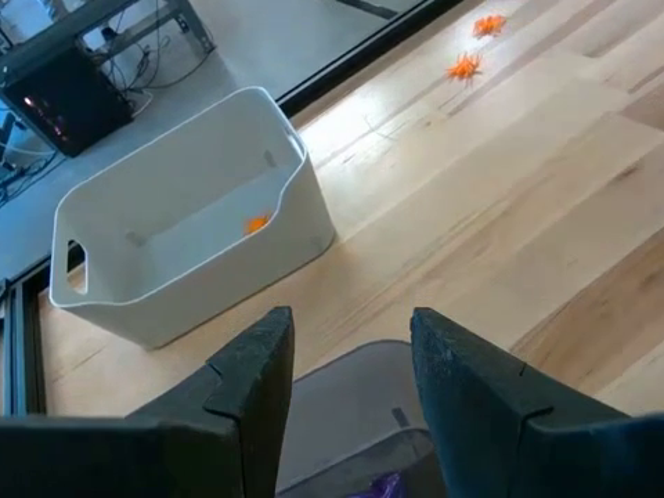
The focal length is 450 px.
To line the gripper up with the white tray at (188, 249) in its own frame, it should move 0.122 meters left and 0.076 meters down.
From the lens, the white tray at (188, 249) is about 0.392 meters away.
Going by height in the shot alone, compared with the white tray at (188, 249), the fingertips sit lower.
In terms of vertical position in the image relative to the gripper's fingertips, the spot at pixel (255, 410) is further down.
